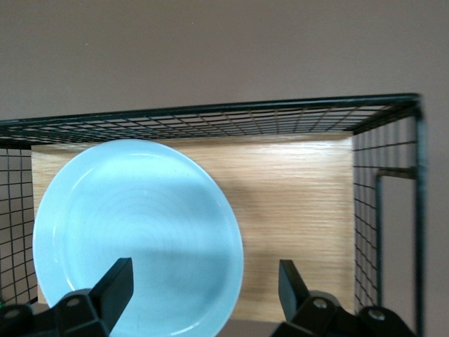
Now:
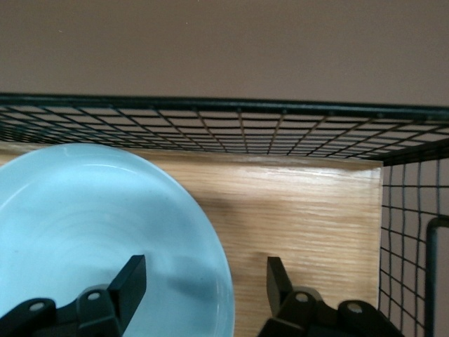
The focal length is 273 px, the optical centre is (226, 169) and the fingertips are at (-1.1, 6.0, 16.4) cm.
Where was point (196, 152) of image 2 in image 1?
[206, 138]
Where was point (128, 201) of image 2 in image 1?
[159, 179]
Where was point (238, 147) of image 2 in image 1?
[236, 131]
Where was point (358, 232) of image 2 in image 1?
[336, 188]
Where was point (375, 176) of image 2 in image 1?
[347, 143]
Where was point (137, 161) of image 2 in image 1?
[163, 149]
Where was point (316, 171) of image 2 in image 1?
[300, 144]
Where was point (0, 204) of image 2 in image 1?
[69, 189]
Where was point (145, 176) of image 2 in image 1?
[171, 160]
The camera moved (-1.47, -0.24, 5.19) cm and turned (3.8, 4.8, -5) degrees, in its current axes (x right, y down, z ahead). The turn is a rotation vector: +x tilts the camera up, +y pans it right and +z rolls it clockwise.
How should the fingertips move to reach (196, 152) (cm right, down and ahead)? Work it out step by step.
Match in image 1: (206, 138)
Lens distortion: small
Without the rotation = (206, 138) rotated by (-3.8, -4.8, 5) degrees = (185, 153)
Disparity in x = 185 - 196 = -11 px
Pixels from centre = 185 - 226 = -41 px
Depth = (focal length * move right - pixels from centre * move ahead) / disparity = (273 * (-1.47) - (-41) * 5.19) / (-11) = (-401.31 - (-212.79)) / (-11) = -188.52 / (-11) = 17.1 cm
Right of the camera = (x - centre x) * depth / focal length = (196 - 226) * 17.1 / 273 = -1.9 cm
Down from the camera = (y - centre y) * depth / focal length = (152 - 169) * 17.1 / 273 = -1.1 cm
From the fingertips = (right, down, depth) - fingertips = (-1.9, -1.1, 17.1) - (-1.1, 6.0, 16.4) = (-0.8, -7.1, 0.7) cm
Would closing now pinch that exact spot? no
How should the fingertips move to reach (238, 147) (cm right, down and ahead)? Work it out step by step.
Match in image 1: (236, 131)
Lens distortion: small
Without the rotation = (236, 131) rotated by (-3.8, -4.8, 5) degrees = (216, 149)
Disparity in x = 216 - 238 = -22 px
Pixels from centre = 216 - 226 = -10 px
Depth = (focal length * move right - pixels from centre * move ahead) / disparity = (273 * (-1.47) - (-10) * 5.19) / (-22) = (-401.31 - (-51.9)) / (-22) = -349.41 / (-22) = 15.9 cm
Right of the camera = (x - centre x) * depth / focal length = (238 - 226) * 15.9 / 273 = 0.7 cm
Down from the camera = (y - centre y) * depth / focal length = (147 - 169) * 15.9 / 273 = -1.3 cm
From the fingertips = (right, down, depth) - fingertips = (0.7, -1.3, 15.9) - (-1.1, 6.0, 16.4) = (1.8, -7.3, -0.5) cm
Would closing now pinch that exact spot? no
